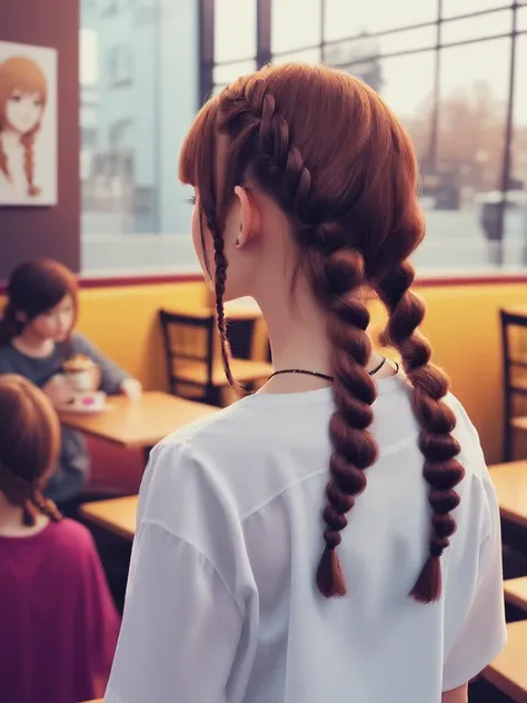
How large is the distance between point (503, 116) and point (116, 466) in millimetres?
6556

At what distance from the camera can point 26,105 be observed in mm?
6152

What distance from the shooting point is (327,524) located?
2.55ft

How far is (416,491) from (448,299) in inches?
175

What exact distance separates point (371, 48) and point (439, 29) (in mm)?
956

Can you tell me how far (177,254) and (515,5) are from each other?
12.3 m

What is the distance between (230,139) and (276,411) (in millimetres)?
233

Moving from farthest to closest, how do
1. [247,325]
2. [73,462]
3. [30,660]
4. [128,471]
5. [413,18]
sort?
1. [413,18]
2. [247,325]
3. [128,471]
4. [73,462]
5. [30,660]

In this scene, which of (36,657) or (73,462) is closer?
(36,657)

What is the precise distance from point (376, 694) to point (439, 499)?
0.60 ft

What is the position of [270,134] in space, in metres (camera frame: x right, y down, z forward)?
(0.01, -0.18, 0.77)

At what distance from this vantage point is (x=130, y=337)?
4.93m

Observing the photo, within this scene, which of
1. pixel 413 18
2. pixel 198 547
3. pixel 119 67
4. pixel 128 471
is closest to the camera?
pixel 198 547

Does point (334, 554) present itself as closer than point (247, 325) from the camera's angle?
Yes

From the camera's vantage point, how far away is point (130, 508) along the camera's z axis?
294 centimetres

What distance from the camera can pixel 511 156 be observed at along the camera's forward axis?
9500mm

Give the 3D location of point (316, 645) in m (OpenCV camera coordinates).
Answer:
(0.04, 0.24, 0.78)

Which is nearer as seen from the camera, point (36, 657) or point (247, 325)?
point (36, 657)

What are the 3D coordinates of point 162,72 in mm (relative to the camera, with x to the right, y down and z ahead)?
(-2507, -6938, 23594)

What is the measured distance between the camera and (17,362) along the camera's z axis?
3383 millimetres

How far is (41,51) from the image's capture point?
619 cm

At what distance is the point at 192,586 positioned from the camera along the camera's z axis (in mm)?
736

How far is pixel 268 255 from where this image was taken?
2.61 ft
